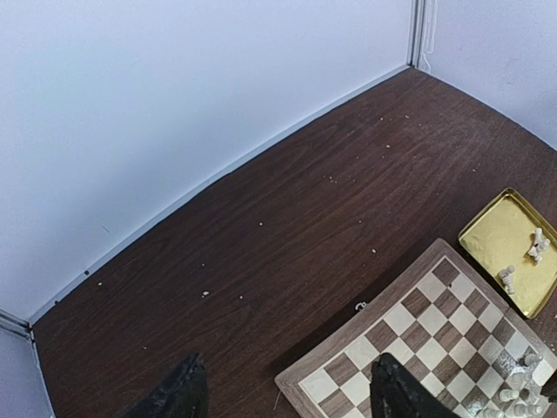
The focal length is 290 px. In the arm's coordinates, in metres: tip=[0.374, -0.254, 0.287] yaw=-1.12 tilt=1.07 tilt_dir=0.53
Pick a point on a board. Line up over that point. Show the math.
Board: at (444, 322)
Where the gripper would land: (319, 394)
Offset right in the image ≈ 0.158 m
Offset up in the image ≈ 0.071 m
Image right, in the arm's axes = (cos(yaw), sin(yaw)) = (cos(-1.12), sin(-1.12)) = (0.436, -0.900)
Image up, in the arm's axes = (-sin(yaw), cos(yaw)) = (0.900, 0.436)
Move = offset right × image right + offset up × image up = 0.158 × (0.436, -0.900) + 0.071 × (0.900, 0.436) = (0.133, -0.111) m
Target = tip + move = (0.374, -0.254) + (0.133, -0.111) = (0.507, -0.365) m
Length of the move = √(0.133² + (-0.111)²) = 0.173 m
Already lined up (within 0.02 m)? 0.173 ≥ 0.02, so no
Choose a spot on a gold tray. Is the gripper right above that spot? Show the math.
Gold tray: at (498, 237)
Where the gripper would land: (319, 394)
Offset right in the image ≈ 0.298 m
Offset up in the image ≈ 0.196 m
Image right, in the arm's axes = (cos(yaw), sin(yaw)) = (cos(-1.12), sin(-1.12)) = (0.436, -0.900)
Image up, in the arm's axes = (-sin(yaw), cos(yaw)) = (0.900, 0.436)
Move = offset right × image right + offset up × image up = 0.298 × (0.436, -0.900) + 0.196 × (0.900, 0.436) = (0.306, -0.183) m
Target = tip + move = (0.374, -0.254) + (0.306, -0.183) = (0.680, -0.437) m
Length of the move = √(0.306² + (-0.183)²) = 0.357 m
Lined up (within 0.02 m)? 0.357 ≥ 0.02, so no
